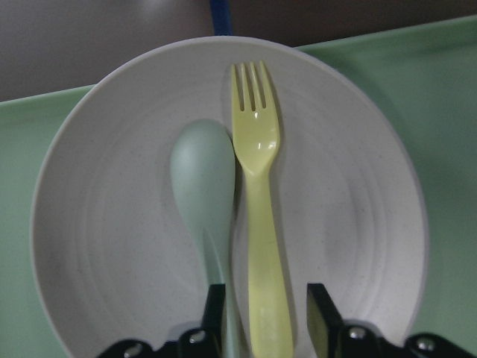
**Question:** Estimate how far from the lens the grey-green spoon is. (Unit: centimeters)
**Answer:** 18.1 centimeters

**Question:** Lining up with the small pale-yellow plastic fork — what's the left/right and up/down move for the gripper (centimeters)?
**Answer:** 0.4 centimeters left, 8.1 centimeters up

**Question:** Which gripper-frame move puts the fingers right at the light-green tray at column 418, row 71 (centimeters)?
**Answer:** 8.3 centimeters right, 11.3 centimeters up, 3.6 centimeters forward

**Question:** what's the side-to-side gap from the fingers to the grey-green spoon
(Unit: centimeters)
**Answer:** 3.2 centimeters left

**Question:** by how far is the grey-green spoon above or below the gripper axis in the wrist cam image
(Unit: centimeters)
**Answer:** 6.7 centimeters up

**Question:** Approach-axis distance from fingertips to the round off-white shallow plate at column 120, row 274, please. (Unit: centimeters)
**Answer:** 4.1 centimeters

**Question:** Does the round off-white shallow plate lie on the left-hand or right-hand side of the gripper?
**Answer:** left

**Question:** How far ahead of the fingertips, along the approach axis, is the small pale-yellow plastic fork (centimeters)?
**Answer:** 3.3 centimeters

